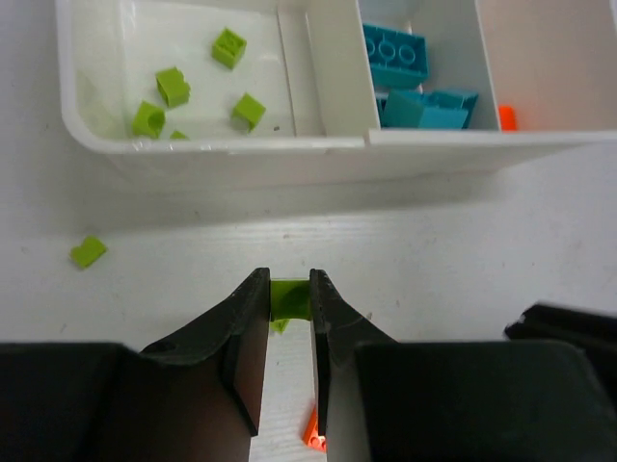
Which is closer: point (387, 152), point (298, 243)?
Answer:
point (387, 152)
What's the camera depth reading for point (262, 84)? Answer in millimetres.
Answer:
248
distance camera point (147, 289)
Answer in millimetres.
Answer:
212
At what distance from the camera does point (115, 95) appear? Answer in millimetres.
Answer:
197
